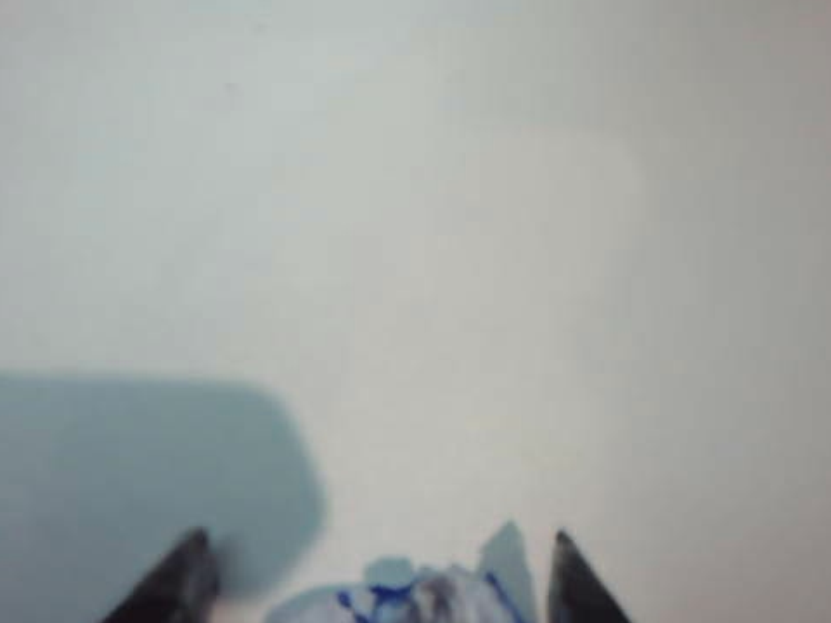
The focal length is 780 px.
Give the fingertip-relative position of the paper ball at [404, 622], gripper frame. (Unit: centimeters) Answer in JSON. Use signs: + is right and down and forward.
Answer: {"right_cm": 0.3, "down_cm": 1.7, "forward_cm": 0.5}
